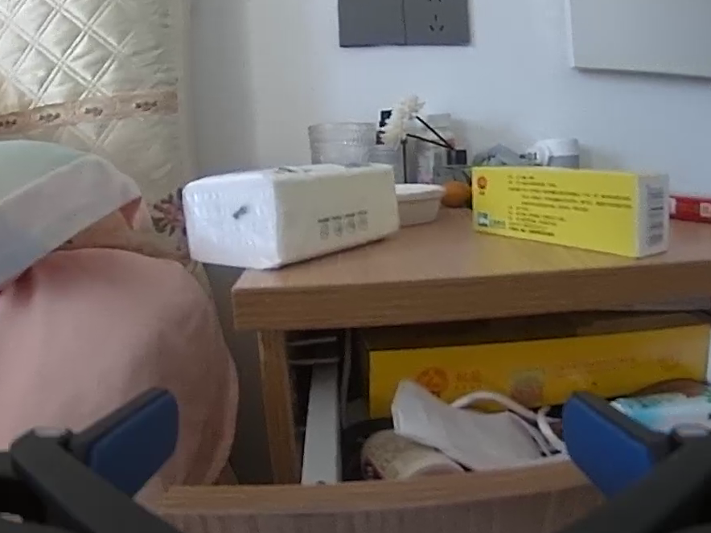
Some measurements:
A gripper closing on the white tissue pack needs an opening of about 6.0 centimetres.
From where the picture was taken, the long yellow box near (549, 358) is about 39.7 centimetres away.
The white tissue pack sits 36.6 centimetres from the camera.
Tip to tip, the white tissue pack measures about 15.9 centimetres.
